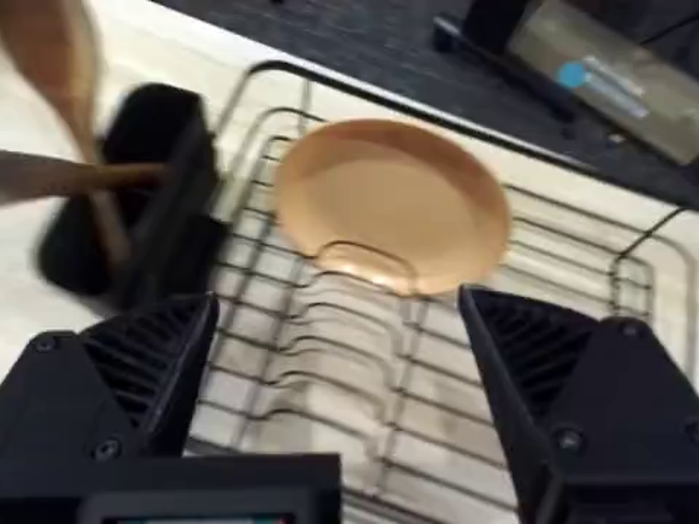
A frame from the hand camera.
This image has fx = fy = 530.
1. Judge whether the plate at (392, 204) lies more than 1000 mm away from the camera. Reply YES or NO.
NO
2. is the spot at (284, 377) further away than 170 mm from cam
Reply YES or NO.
YES
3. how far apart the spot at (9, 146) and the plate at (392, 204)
~344 mm
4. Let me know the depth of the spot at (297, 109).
~507 mm
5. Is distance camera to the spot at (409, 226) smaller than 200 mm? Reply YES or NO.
NO
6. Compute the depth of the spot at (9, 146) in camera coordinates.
~462 mm
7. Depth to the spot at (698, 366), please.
~473 mm
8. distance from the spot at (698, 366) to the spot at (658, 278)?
~82 mm
